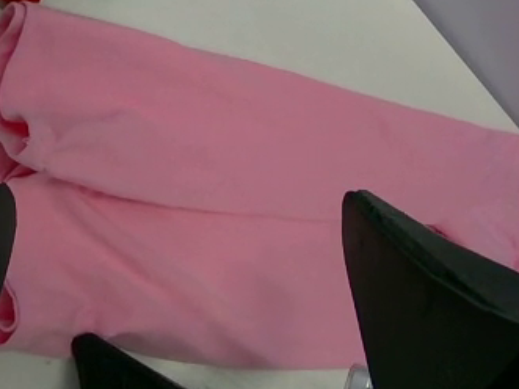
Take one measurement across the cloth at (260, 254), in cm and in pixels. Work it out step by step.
Physical span ≈ 21.8 cm
Endpoints: (246, 365), (284, 71)
Span in the image = √((284 − 246)² + (365 − 71)²) = 296 px
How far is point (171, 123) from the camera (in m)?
0.415
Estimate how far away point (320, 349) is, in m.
0.475
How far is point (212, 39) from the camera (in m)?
0.443
